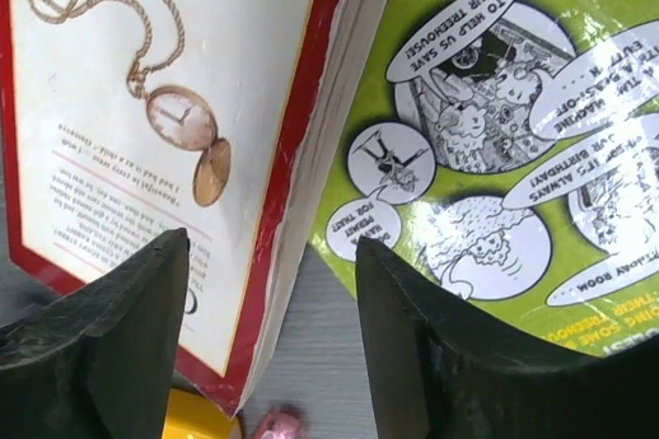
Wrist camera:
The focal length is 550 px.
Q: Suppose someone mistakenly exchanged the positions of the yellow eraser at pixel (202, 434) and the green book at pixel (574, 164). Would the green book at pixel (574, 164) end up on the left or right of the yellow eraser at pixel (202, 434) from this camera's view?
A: left
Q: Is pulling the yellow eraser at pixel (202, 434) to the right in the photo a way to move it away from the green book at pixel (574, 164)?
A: no
